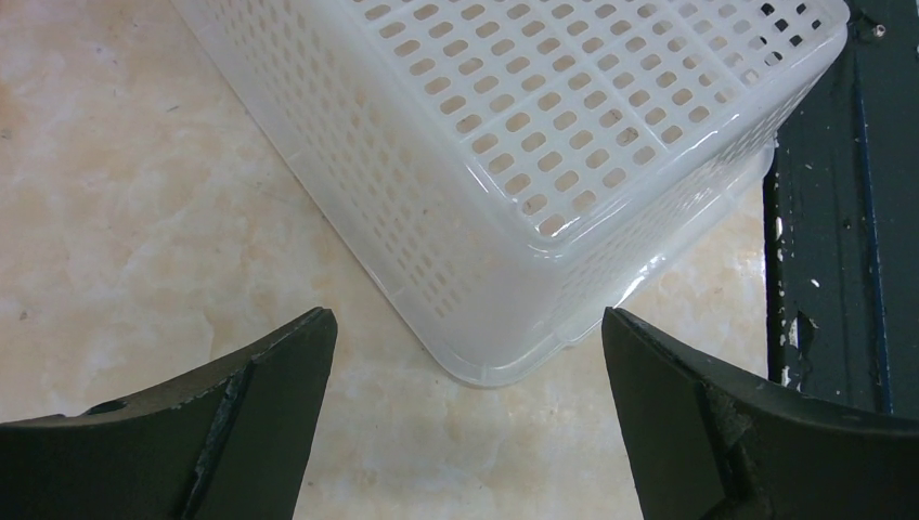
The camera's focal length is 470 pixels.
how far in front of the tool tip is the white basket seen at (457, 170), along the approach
48 millimeters
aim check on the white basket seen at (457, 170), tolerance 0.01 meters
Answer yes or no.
no
